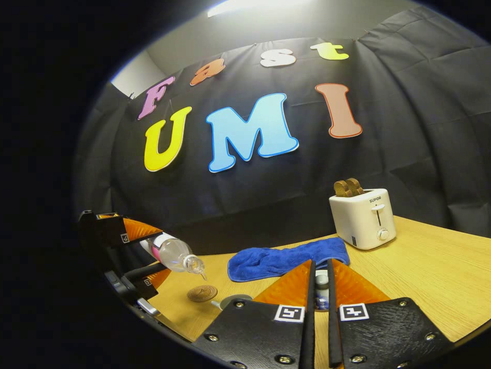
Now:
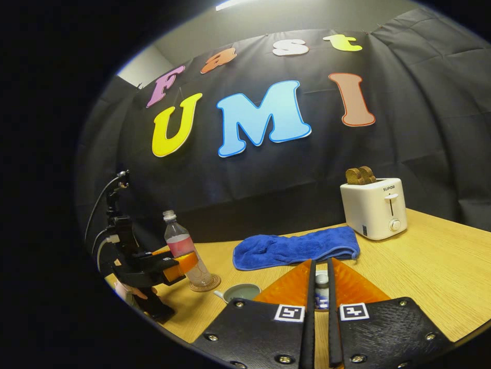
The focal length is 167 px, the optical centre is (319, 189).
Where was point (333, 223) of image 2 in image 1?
[324, 234]
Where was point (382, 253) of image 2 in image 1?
[371, 262]
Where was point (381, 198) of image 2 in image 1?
[368, 209]
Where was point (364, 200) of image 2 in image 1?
[351, 212]
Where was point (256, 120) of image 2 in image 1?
[244, 135]
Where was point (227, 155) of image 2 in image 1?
[217, 170]
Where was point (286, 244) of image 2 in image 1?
[278, 256]
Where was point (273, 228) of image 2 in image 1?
[265, 241]
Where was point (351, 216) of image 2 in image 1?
[341, 227]
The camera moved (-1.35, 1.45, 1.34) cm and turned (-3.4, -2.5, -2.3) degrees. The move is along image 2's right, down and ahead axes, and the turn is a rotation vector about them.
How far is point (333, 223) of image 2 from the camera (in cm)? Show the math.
In image 1: (324, 234)
Lens distortion: too large to triangulate
Estimated depth ≈ 65.6 cm
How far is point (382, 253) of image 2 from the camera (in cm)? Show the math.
In image 1: (371, 262)
Lens distortion: too large to triangulate
Estimated depth ≈ 33.2 cm
